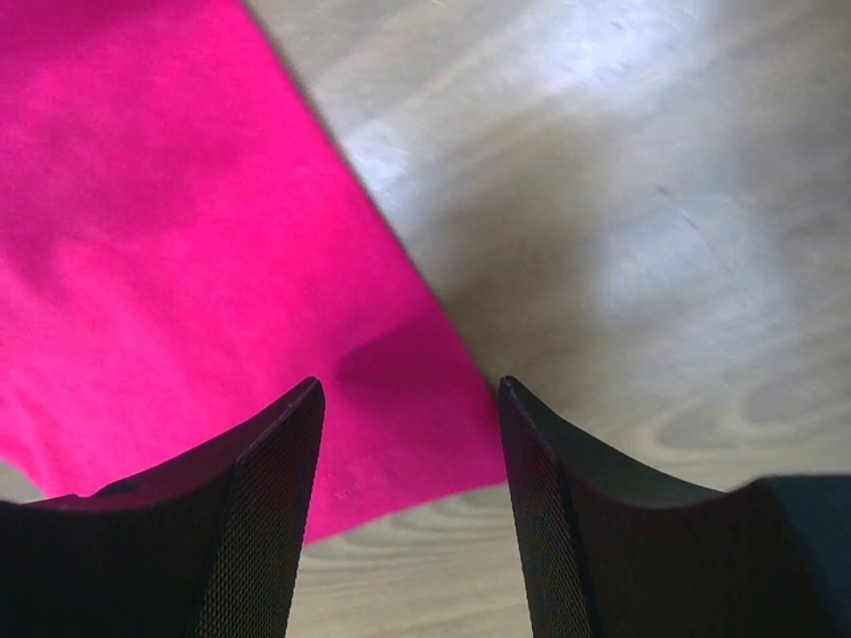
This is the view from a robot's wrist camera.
### What's the left-right separation from the fingertips to the red cloth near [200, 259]?
Left by 0.062 m

### Compute the distance along the gripper's forward axis from the finger tips to the red cloth.
About 0.034 m

